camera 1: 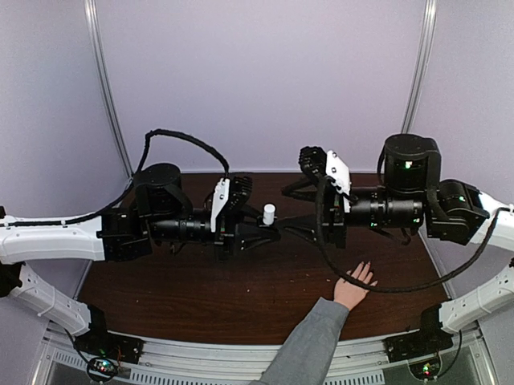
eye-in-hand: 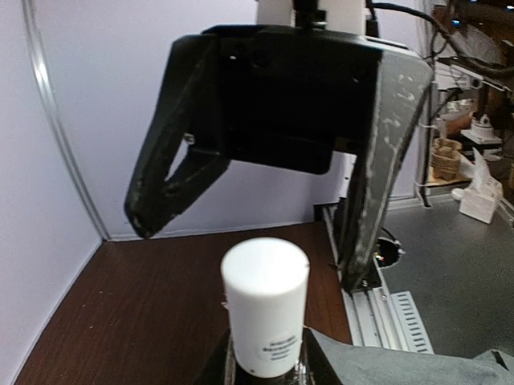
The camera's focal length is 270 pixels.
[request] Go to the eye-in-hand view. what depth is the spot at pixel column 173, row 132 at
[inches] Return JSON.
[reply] {"answer_in": 3.1}
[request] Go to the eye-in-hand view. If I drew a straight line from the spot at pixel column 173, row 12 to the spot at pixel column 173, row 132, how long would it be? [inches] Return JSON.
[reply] {"answer_in": 24.5}
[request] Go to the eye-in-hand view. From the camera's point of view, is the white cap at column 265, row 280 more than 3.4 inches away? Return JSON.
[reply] {"answer": false}
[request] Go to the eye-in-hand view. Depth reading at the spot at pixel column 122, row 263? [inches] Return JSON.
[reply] {"answer_in": 26.3}
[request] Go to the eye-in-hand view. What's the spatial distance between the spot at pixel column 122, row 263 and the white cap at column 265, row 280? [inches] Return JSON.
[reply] {"answer_in": 29.8}
